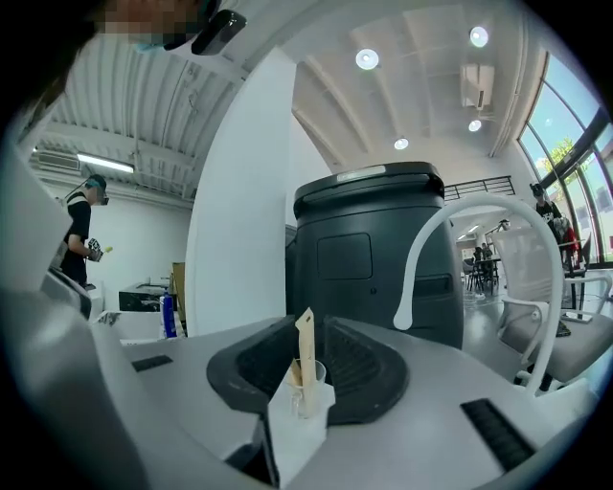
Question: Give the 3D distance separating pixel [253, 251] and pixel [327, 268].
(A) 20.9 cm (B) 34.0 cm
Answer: (A) 20.9 cm

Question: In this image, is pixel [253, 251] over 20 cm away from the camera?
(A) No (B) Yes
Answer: (B) Yes

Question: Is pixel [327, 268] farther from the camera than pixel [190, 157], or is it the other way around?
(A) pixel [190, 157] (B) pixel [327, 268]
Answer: (A) pixel [190, 157]

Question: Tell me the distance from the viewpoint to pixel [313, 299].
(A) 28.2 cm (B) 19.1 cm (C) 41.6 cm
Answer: (C) 41.6 cm

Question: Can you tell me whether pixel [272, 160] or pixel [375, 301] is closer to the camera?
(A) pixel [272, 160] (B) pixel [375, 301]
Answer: (B) pixel [375, 301]

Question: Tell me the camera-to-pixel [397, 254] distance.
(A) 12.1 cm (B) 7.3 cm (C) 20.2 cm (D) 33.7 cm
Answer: (D) 33.7 cm

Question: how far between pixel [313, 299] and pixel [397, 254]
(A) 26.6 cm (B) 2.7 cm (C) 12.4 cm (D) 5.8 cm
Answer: (A) 26.6 cm

